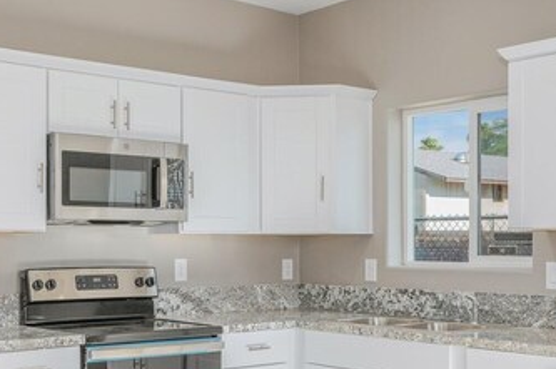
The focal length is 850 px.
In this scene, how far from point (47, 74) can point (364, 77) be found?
1818 mm

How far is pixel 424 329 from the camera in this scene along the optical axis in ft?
12.4

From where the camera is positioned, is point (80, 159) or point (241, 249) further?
point (241, 249)

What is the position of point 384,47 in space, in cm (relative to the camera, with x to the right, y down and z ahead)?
(56, -72, 464)

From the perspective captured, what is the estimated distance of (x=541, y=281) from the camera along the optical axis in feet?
12.6

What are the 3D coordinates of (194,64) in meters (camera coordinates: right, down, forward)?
(-0.45, -0.64, 4.60)

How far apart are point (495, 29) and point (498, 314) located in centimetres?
133

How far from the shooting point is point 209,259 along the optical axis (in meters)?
4.58

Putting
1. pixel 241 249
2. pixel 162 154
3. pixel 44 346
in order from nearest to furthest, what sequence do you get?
pixel 44 346 < pixel 162 154 < pixel 241 249

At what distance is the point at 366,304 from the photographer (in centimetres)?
460

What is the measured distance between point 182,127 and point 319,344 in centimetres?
123

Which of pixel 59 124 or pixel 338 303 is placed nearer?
pixel 59 124

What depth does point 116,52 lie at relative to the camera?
4274 mm

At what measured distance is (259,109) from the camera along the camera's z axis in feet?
14.6

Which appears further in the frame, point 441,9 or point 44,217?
point 441,9

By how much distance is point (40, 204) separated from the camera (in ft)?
11.8

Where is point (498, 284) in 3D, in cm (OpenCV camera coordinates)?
(102, 47, 403)

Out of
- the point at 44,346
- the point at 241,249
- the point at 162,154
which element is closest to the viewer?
the point at 44,346

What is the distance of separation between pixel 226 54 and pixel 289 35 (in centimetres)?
52

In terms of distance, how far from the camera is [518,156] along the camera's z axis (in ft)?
11.9

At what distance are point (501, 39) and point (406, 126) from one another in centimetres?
73

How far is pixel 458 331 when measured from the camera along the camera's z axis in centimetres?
369

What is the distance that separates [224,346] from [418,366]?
89 cm
